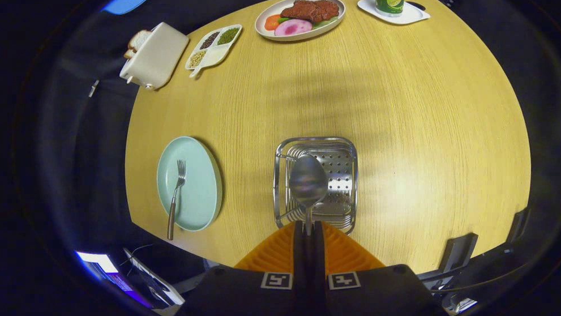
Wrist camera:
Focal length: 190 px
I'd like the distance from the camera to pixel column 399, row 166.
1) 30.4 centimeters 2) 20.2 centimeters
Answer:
2)
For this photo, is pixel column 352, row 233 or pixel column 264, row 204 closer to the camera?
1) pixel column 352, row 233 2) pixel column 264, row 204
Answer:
1)
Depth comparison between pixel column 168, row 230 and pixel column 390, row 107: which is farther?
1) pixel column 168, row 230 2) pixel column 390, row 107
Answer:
1)
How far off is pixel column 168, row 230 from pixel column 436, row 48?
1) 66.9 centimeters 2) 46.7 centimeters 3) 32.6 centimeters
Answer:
1)
